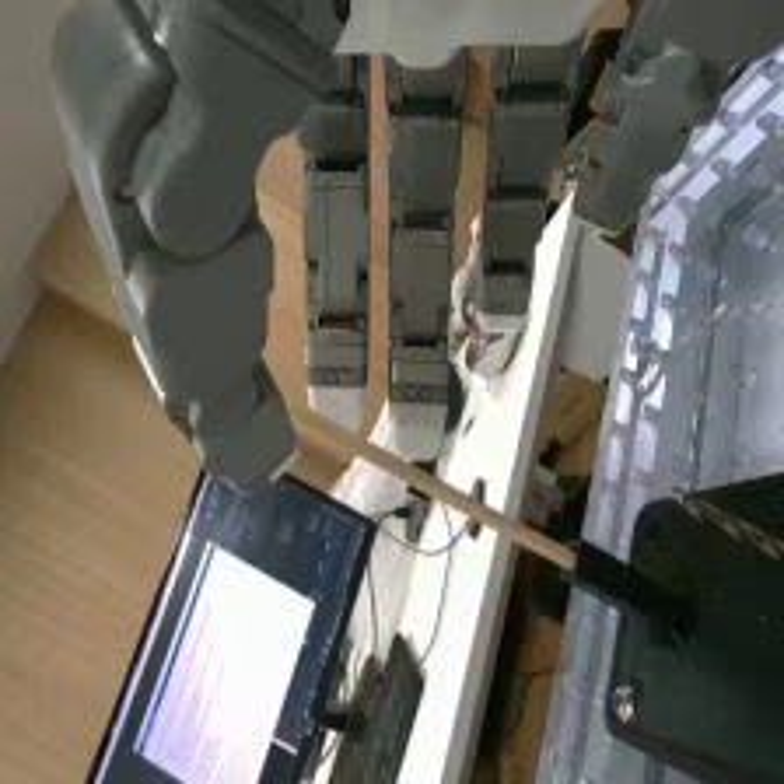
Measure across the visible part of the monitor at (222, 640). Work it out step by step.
True size: about 32.1 cm
Edges: (153, 615), (330, 681)
Apparent size = sqrt((330 - 153)^2 + (681 - 615)^2) = 189 px
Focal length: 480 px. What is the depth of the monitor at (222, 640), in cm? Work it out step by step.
Distance = focal length * true size / apparent size = 480 * 32.1 / 189 = 81.5 cm
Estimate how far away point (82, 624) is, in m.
2.281
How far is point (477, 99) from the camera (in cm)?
305.9
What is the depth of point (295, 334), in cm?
251.3
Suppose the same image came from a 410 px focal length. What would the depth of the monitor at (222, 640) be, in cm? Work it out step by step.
Distance = focal length * true size / apparent size = 410 * 32.1 / 189 = 69.6 cm
